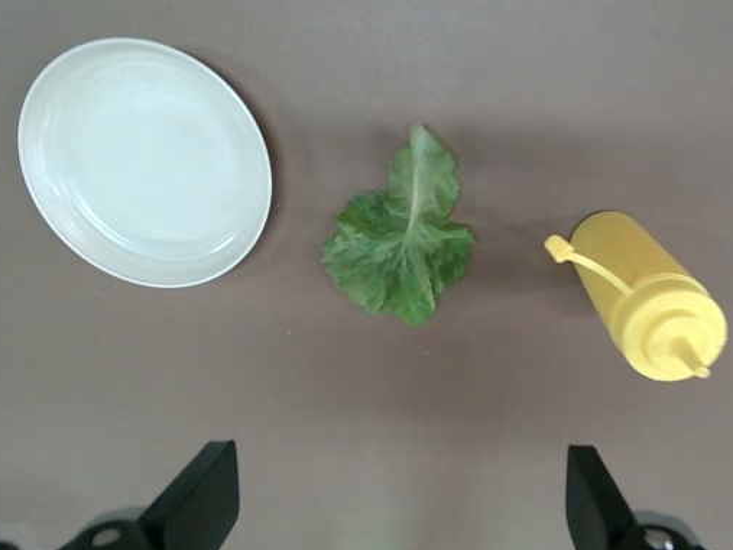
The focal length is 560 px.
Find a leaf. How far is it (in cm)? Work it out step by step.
Pixel: (393, 254)
Edge pixels: (354, 302), (456, 179)
Apparent span = √((456 − 354)² + (302 − 179)²) = 160 px
True span ≈ 14.0 cm
Distance = focal length × true span ÷ apparent span = 560 × 14.0 ÷ 160 = 49.0 cm
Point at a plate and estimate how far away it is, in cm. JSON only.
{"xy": [146, 165], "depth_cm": 45.8}
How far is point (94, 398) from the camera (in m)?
0.545
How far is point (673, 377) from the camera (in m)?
0.339
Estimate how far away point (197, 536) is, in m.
0.126
